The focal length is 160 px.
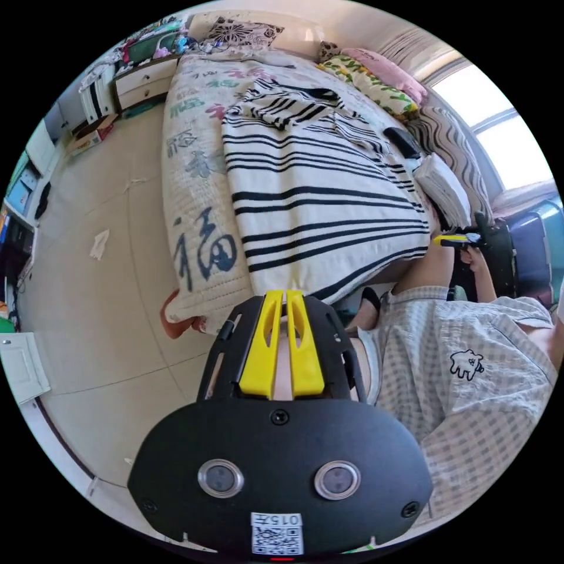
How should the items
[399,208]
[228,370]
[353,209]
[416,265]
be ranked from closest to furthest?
1. [228,370]
2. [353,209]
3. [399,208]
4. [416,265]

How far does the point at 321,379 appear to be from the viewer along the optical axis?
2.48 inches

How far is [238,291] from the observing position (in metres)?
0.22

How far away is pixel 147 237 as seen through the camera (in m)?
0.62

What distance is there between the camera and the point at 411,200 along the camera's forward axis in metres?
0.41

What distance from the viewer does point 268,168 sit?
9.35 inches

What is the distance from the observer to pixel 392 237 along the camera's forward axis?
13.24 inches

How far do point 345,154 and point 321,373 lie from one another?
46.8 cm

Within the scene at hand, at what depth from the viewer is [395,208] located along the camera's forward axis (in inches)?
13.83

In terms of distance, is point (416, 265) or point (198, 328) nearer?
point (198, 328)

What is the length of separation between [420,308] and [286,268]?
0.52 metres

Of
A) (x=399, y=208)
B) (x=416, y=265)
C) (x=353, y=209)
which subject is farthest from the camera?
(x=416, y=265)

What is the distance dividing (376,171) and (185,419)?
0.57 m

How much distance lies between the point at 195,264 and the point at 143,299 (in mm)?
659

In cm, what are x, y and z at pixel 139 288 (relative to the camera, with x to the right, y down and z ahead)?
(-67.5, 0.2, 59.1)

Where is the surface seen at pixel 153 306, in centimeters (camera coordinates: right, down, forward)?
(-60.2, 8.5, 61.1)

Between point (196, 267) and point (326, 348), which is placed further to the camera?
point (196, 267)

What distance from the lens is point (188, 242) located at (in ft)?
0.69

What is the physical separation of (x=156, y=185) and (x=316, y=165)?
3.002 feet

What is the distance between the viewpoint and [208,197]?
0.21m

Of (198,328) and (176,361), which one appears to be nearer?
(198,328)

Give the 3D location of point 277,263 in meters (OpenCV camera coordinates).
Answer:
(-0.010, -0.033, 0.222)

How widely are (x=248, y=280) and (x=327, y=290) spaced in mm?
125
